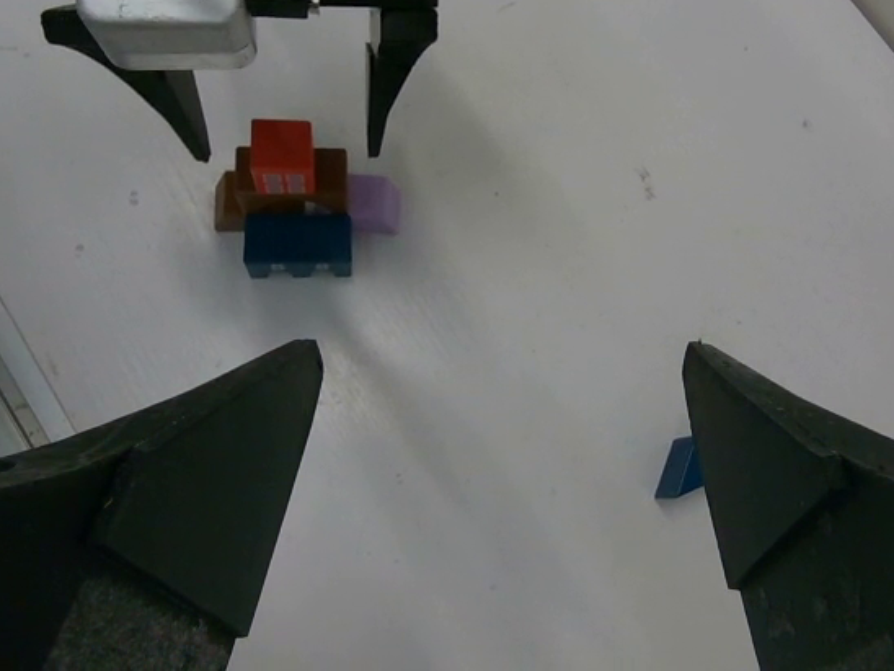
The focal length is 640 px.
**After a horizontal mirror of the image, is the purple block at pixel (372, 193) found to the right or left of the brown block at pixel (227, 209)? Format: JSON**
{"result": "left"}

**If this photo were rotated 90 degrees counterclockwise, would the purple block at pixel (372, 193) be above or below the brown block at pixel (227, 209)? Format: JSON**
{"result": "above"}

